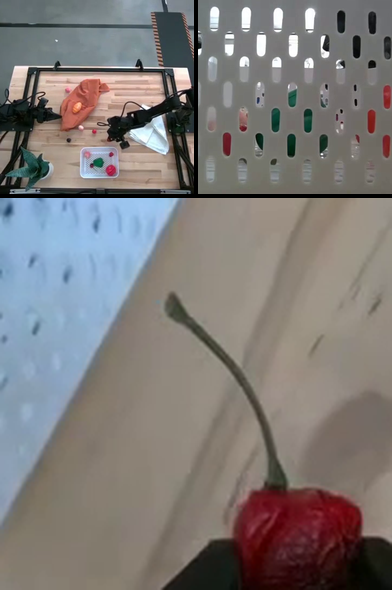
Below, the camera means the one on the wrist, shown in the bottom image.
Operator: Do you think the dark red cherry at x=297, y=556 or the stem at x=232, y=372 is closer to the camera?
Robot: The dark red cherry.
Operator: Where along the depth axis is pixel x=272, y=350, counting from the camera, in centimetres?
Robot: 16.2cm.
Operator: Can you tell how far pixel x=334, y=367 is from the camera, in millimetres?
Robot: 158mm.
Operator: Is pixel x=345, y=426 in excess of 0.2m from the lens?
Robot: No.
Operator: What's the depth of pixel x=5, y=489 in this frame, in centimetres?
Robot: 14.3cm.
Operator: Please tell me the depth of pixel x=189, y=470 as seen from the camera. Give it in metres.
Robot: 0.153m.
